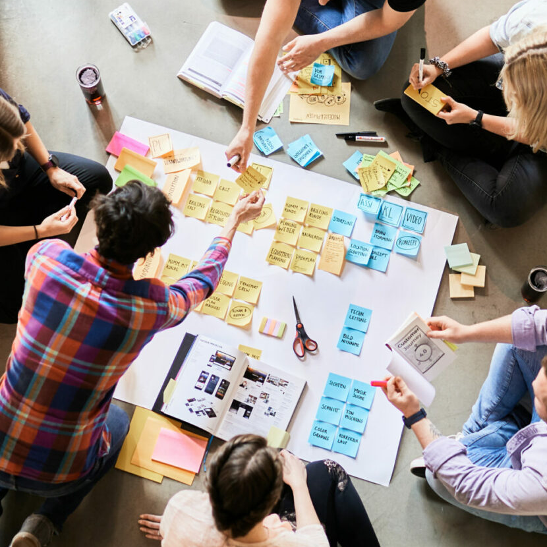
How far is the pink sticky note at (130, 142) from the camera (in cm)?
334.0
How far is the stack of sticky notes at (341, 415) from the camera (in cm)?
299.0
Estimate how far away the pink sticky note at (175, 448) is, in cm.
298.6
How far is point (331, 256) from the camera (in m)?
3.18
